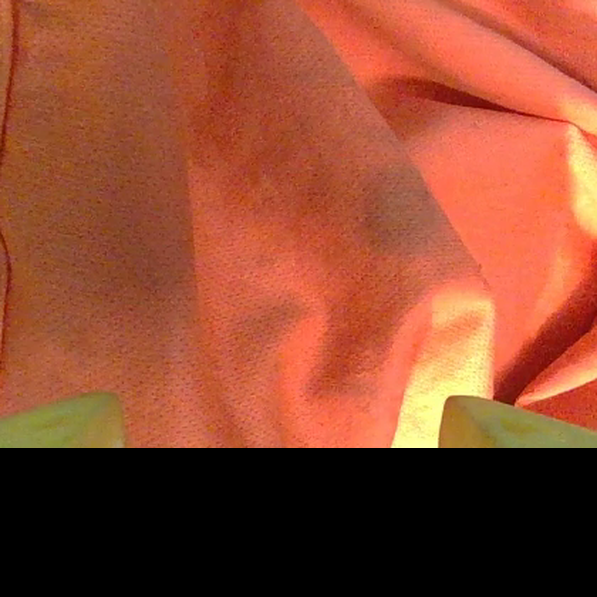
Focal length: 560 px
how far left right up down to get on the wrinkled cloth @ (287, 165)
1 mm to the right and 17 mm up should do it.
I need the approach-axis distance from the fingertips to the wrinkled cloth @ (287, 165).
That'd be 77 mm.
